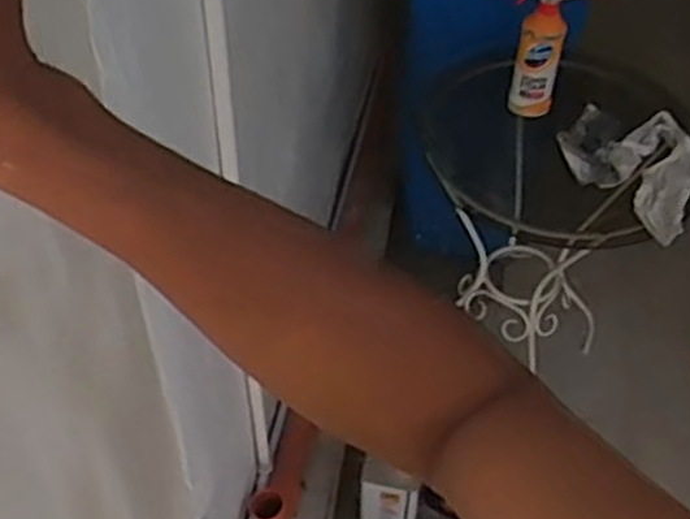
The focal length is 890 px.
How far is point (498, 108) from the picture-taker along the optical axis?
63.92 inches

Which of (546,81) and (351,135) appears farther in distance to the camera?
(351,135)

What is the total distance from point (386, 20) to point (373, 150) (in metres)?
0.291

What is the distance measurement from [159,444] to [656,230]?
0.803 metres

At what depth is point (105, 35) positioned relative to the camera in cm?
74.2

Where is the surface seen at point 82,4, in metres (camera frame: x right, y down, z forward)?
(-0.192, -0.186, 0.678)

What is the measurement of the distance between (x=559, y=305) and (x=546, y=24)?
60.4 centimetres

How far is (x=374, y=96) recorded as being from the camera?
1836 millimetres

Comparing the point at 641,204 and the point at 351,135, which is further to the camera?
the point at 351,135

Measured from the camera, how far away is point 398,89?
5.845ft

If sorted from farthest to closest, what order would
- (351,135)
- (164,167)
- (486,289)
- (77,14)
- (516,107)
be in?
(351,135) > (486,289) > (516,107) > (77,14) > (164,167)

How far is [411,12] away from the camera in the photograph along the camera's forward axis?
1.663 meters

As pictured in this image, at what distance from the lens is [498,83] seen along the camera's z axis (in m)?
1.587

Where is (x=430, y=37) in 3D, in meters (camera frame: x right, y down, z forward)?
(0.158, -0.406, 1.648)

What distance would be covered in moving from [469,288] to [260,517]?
1.988 feet

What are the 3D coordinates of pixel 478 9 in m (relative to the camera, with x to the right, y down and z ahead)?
(0.228, -0.424, 1.531)

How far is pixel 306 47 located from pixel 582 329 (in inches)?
32.83

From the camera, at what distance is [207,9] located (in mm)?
928

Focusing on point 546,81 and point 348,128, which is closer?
point 546,81

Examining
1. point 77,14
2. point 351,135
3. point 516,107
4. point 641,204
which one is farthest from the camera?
point 351,135

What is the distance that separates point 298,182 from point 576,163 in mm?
736

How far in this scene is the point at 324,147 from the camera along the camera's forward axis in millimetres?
1947

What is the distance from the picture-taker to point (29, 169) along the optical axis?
1.108ft
